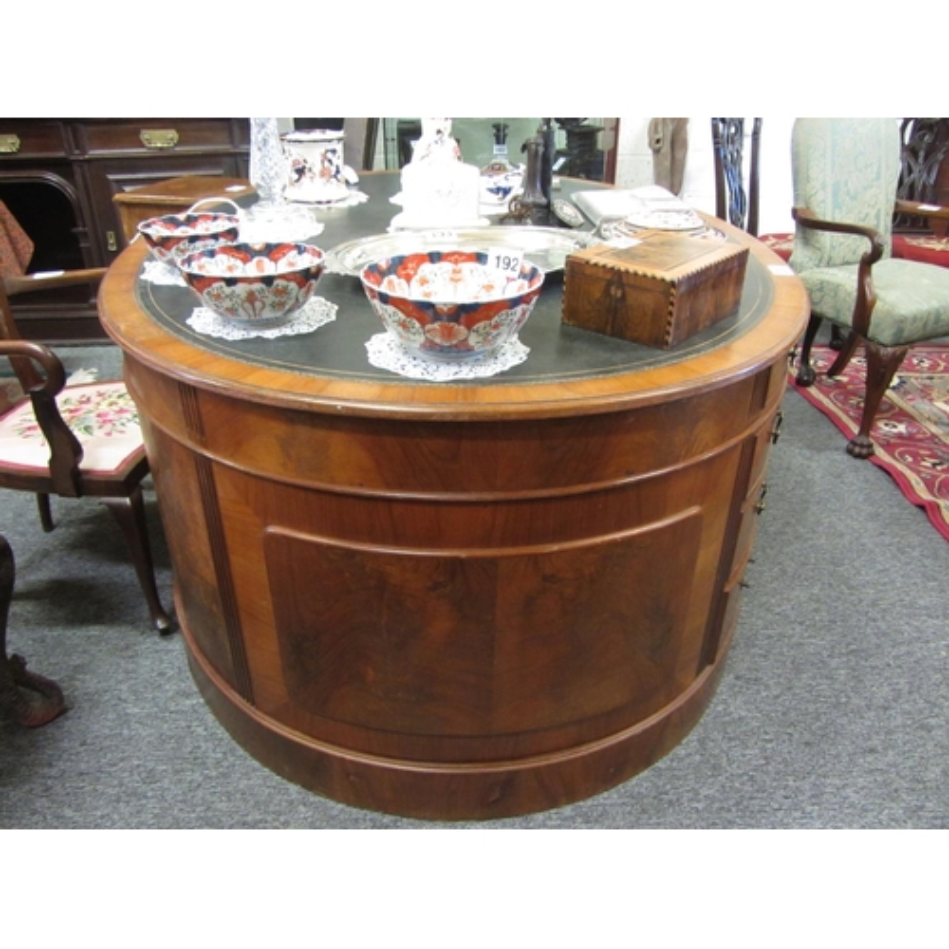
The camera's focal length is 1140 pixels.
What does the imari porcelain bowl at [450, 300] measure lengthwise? Best guess, 0.23 m.
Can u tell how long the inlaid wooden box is I'd guess 0.27 m.
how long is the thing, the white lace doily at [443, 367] It measures roughly 0.22 m.
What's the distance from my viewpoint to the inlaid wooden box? I'd estimate 1.67 m.
